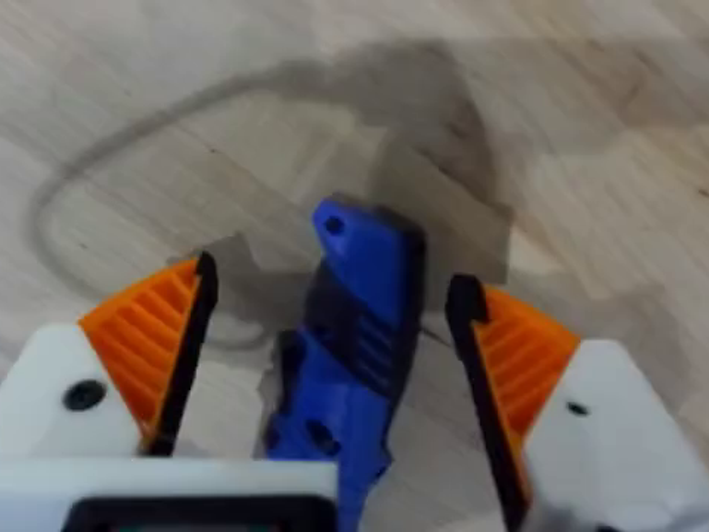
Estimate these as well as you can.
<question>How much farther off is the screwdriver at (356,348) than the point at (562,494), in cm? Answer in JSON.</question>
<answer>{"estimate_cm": 7.4}</answer>
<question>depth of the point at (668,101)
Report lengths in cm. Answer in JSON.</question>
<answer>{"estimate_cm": 21.0}</answer>
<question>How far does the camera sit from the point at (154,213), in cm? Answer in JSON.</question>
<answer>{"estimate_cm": 21.6}</answer>
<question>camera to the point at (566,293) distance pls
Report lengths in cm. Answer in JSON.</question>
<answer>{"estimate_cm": 23.6}</answer>
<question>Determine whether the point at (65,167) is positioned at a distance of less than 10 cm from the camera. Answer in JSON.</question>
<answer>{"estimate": false}</answer>
